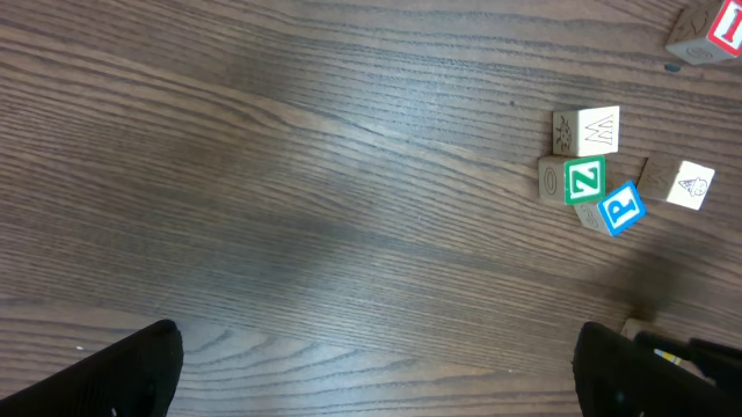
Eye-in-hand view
How far is it from the fingertips to the whitish block @ x=676, y=180?
Looks like 10.9 inches.
How should I move — left/right, up/down — so the gripper aims at the cube @ x=586, y=127?
Needs 5.5 inches to the right and 0.5 inches up to point at the cube @ x=586, y=127.
What's the camera's distance to the cube @ x=586, y=127?
Roughly 9.5 inches.
